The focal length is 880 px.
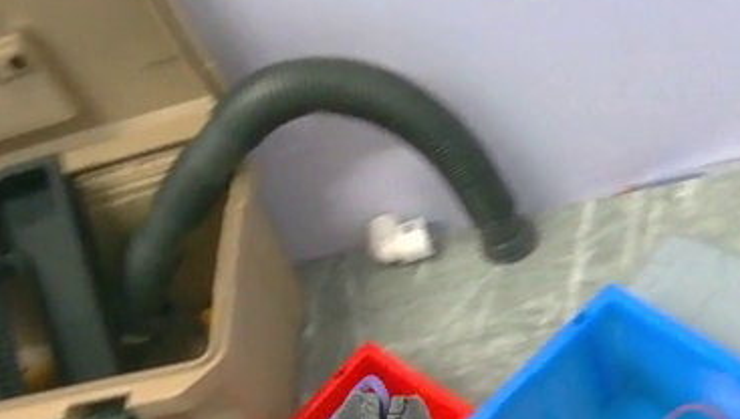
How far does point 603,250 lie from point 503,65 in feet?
0.612

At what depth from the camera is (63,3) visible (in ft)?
2.312

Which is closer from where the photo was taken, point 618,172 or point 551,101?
point 551,101

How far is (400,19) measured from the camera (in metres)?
0.710

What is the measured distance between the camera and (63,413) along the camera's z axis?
61.1 cm

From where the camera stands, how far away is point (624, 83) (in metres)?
0.740

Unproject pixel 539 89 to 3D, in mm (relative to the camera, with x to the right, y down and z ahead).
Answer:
(144, -100, 749)

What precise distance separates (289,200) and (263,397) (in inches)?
8.86

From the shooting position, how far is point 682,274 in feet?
2.188

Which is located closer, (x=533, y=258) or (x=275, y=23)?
(x=275, y=23)

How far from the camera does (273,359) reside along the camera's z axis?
71.8 cm

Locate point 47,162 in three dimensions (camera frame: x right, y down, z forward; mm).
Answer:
(-262, -37, 736)

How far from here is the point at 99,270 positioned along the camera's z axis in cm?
74.9

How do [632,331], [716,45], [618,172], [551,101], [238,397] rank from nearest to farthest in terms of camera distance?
[632,331], [238,397], [716,45], [551,101], [618,172]

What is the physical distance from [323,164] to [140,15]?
0.660 ft

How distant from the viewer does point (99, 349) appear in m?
0.758

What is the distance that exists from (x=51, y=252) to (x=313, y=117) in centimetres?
25.8

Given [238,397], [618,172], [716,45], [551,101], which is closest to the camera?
[238,397]

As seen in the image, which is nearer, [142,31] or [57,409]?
[57,409]

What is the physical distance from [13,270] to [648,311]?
1.759 feet

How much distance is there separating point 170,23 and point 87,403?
288 mm

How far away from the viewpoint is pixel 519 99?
0.757 metres

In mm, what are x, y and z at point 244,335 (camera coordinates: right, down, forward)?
(-93, 95, 657)
